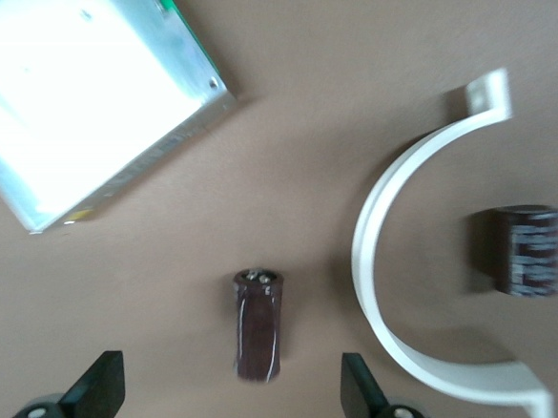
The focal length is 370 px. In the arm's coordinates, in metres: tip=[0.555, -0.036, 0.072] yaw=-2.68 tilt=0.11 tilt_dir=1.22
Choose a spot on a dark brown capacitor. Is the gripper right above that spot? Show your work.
Dark brown capacitor: at (259, 325)
Where the gripper would land: (245, 325)
Error right in the image ≈ 0.008 m
Error up in the image ≈ -0.001 m
Image right, in the arm's axes = (cos(yaw), sin(yaw)) = (cos(-2.68), sin(-2.68)) = (-0.895, -0.445)
Image up, in the arm's axes = (-sin(yaw), cos(yaw)) = (0.445, -0.895)
Move = error right * image right + error up * image up = 0.008 * (-0.895, -0.445) + (-0.001) * (0.445, -0.895) = (-0.008, -0.003) m
Goal = tip + move = (0.555, -0.036) + (-0.008, -0.003) = (0.547, -0.039) m
Distance to move = sqrt((-0.008)^2 + (-0.003)^2) = 0.009 m
Lined up (within 0.02 m)? 0.009 < 0.02, so yes
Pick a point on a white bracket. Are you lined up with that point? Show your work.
White bracket: at (364, 260)
Where the gripper would land: (245, 325)
Error right in the image ≈ 0.067 m
Error up in the image ≈ 0.039 m
Image right, in the arm's axes = (cos(yaw), sin(yaw)) = (cos(-2.68), sin(-2.68)) = (-0.895, -0.445)
Image up, in the arm's axes = (-sin(yaw), cos(yaw)) = (0.445, -0.895)
Move = error right * image right + error up * image up = 0.067 * (-0.895, -0.445) + 0.039 * (0.445, -0.895) = (-0.043, -0.065) m
Goal = tip + move = (0.555, -0.036) + (-0.043, -0.065) = (0.512, -0.101) m
Distance to move = sqrt((-0.043)^2 + (-0.065)^2) = 0.078 m
Lined up (within 0.02 m)? 0.078 >= 0.02, so no
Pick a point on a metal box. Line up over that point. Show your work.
Metal box: at (72, 106)
Where the gripper would land: (245, 325)
Error right in the image ≈ -0.082 m
Error up in the image ≈ 0.122 m
Image right, in the arm's axes = (cos(yaw), sin(yaw)) = (cos(-2.68), sin(-2.68)) = (-0.895, -0.445)
Image up, in the arm's axes = (-sin(yaw), cos(yaw)) = (0.445, -0.895)
Move = error right * image right + error up * image up = -0.082 * (-0.895, -0.445) + 0.122 * (0.445, -0.895) = (0.128, -0.073) m
Goal = tip + move = (0.555, -0.036) + (0.128, -0.073) = (0.683, -0.109) m
Distance to move = sqrt(0.128^2 + (-0.073)^2) = 0.147 m
Lined up before the move (within 0.02 m)? 0.147 >= 0.02, so no
